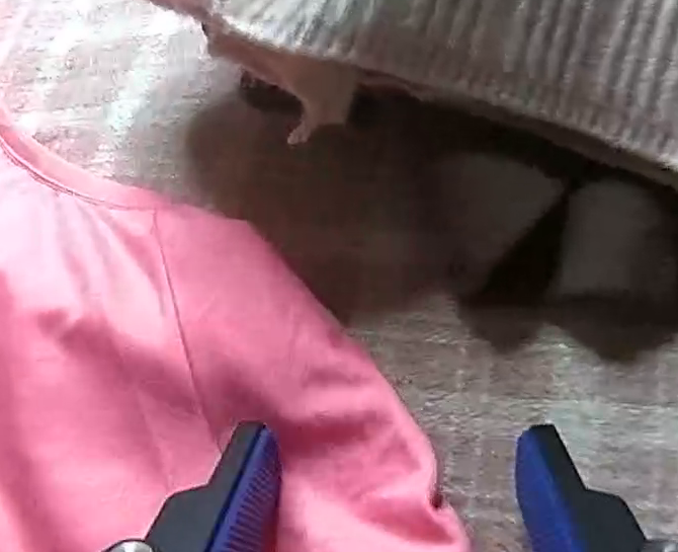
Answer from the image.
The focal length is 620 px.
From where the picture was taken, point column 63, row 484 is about 147 millimetres away.
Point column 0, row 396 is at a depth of 160 millimetres.
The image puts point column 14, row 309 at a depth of 167 millimetres.
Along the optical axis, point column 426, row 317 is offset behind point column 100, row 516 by 22 millimetres.
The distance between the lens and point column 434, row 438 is 153 millimetres.
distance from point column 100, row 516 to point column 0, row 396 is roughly 49 millimetres
